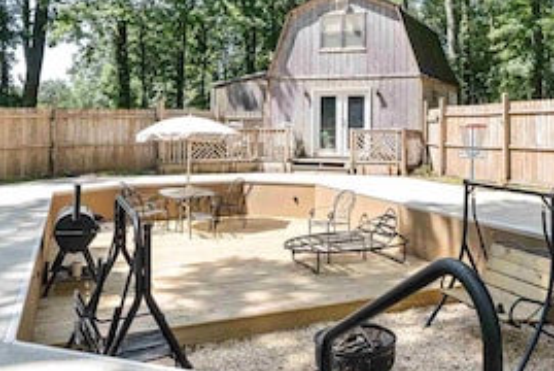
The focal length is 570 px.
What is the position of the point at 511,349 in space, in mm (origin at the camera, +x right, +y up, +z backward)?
(2237, -1533, -5342)

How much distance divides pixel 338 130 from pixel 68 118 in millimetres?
7037

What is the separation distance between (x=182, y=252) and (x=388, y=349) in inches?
199

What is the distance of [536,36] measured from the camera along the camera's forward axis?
17081 mm

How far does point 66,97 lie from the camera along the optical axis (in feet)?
181

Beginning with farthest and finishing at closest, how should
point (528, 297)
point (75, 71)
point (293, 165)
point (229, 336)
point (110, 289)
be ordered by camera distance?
point (75, 71)
point (293, 165)
point (110, 289)
point (229, 336)
point (528, 297)

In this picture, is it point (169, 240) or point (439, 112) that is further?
point (439, 112)

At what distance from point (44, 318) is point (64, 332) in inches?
25.7

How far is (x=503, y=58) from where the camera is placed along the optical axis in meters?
21.6

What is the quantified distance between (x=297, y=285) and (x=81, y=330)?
2.76 metres

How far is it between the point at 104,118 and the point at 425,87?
8.72 m

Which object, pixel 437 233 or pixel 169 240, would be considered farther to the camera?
pixel 169 240

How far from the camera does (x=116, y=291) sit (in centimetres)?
760

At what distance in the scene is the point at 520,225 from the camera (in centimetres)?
654

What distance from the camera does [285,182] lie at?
12401 millimetres

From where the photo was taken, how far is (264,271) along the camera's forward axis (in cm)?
787

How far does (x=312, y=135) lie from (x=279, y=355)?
11477mm

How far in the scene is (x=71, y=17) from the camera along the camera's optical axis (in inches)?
802

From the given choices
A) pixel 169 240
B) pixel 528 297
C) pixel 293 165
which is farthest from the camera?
pixel 293 165

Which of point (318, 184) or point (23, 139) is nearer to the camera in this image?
point (318, 184)

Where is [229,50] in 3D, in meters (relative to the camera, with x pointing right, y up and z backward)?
(-2.29, 7.09, -29.84)

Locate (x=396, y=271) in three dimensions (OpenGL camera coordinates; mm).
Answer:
(1609, -1096, -7555)

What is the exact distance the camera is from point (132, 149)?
55.1 feet
